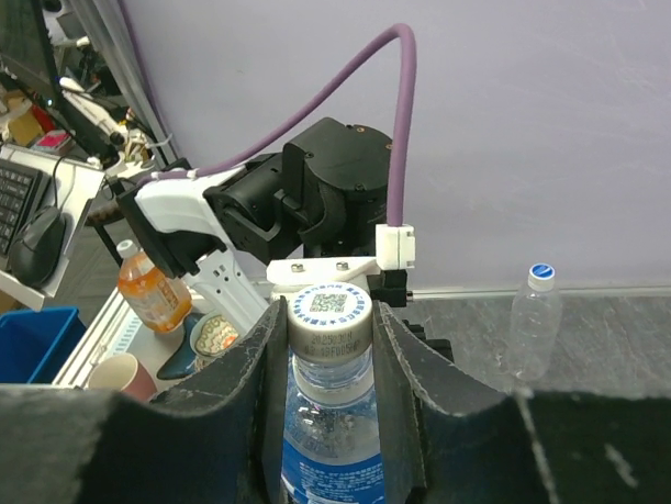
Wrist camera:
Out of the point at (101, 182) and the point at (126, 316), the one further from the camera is the point at (126, 316).
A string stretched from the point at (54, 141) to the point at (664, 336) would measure 440.5 cm.
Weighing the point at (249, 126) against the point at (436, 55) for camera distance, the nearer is the point at (436, 55).
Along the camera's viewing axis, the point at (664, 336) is 67.0 cm out.
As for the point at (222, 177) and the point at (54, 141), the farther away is the point at (54, 141).
